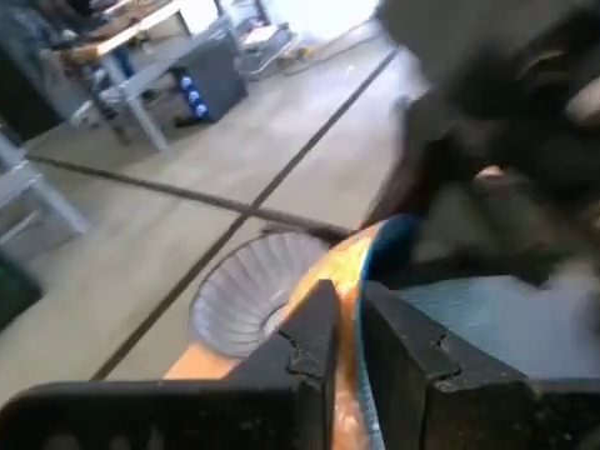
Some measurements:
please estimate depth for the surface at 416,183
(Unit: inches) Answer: Approximately 7.0 in.
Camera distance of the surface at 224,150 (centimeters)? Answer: That's 289.5 cm.
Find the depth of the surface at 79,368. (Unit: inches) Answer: Around 66.2 in.
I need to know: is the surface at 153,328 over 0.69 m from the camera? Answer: Yes.
